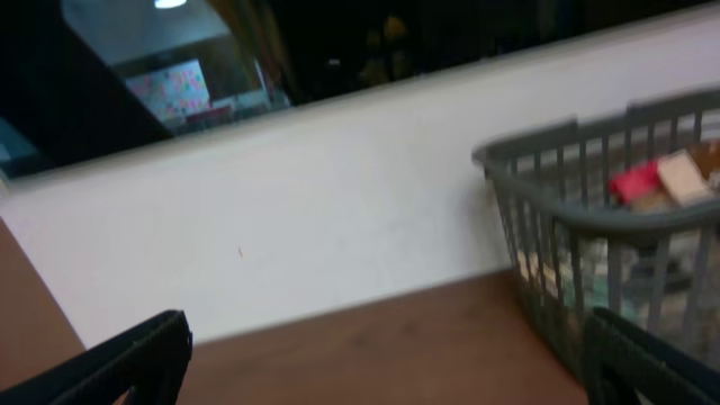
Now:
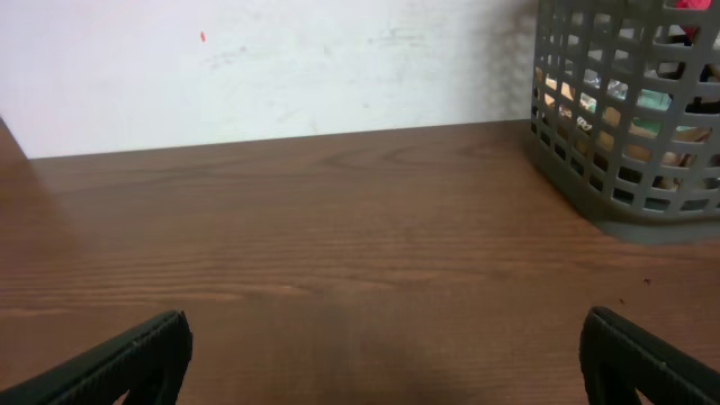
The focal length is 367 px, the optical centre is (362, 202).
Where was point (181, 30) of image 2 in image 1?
[224, 249]
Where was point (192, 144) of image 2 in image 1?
[237, 331]
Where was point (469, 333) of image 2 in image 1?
out of view
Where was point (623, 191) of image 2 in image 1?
hidden
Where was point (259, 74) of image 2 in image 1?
[288, 270]
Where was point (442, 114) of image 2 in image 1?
[445, 273]
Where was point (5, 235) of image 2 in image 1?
out of view
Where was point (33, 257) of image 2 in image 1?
out of view
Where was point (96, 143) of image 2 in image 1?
hidden
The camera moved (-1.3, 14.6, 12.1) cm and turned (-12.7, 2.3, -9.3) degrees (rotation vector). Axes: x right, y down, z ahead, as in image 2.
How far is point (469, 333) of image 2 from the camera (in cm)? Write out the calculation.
In image 1: out of view, so can't triangulate
Estimated depth ≈ 27.8 cm
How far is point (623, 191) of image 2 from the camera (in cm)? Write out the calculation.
In image 1: hidden, so can't triangulate
Estimated depth ≈ 33.3 cm
